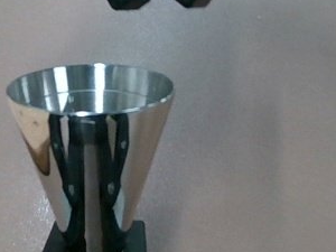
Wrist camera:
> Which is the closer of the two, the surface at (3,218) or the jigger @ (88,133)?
the jigger @ (88,133)
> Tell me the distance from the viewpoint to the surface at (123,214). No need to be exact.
0.12 m
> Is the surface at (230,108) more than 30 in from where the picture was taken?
no
